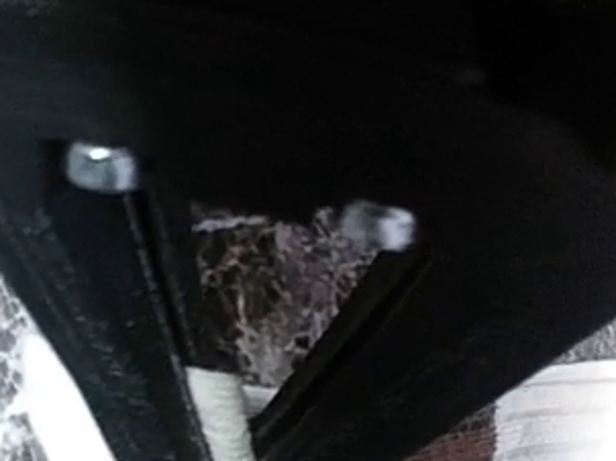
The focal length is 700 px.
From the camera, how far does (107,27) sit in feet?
0.119

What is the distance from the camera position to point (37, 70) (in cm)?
3.9

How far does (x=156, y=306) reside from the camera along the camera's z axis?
2.32 inches

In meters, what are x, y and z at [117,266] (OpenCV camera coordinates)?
(-0.015, 0.003, 0.054)

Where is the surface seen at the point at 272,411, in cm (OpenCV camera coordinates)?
(-0.4, 1.9, 7.3)

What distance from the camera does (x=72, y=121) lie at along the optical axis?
0.041 metres

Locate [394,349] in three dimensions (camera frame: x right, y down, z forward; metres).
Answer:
(0.006, 0.009, 0.051)

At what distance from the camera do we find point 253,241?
8.9cm

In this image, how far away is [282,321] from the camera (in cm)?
8.8

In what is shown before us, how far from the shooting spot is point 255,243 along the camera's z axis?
89mm

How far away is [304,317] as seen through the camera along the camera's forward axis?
0.291 ft

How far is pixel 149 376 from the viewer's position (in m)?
0.063
